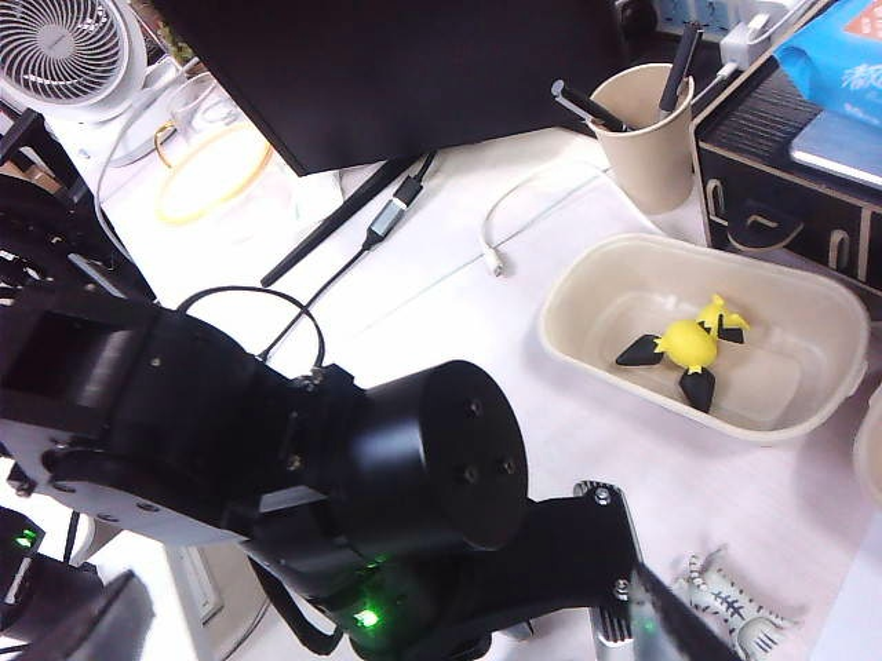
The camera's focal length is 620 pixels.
Side of the beige pen cup at 651,131 with respect to the end effector: left or right?
right
Along the approach axis only, how far from the fingertips to the beige pen cup at 651,131?
378 millimeters
